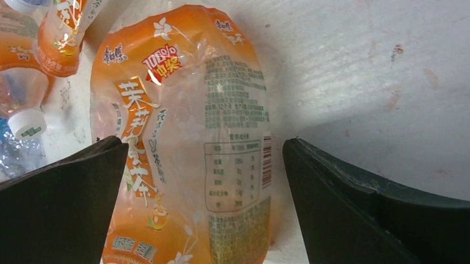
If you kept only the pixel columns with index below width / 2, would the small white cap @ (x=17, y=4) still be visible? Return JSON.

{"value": "yes"}

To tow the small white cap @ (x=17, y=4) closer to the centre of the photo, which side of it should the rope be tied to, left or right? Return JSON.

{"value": "right"}

